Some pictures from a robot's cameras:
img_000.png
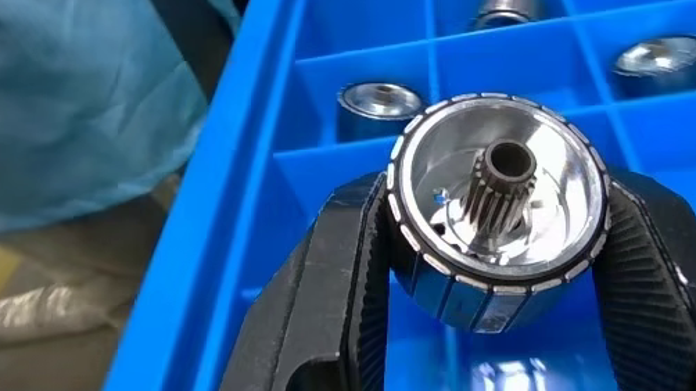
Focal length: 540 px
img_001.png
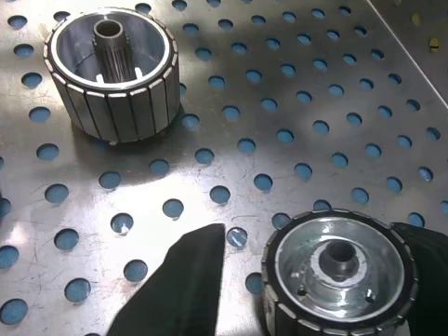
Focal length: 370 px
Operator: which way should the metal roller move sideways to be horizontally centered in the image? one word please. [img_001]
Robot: right
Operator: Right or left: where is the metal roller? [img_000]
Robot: right
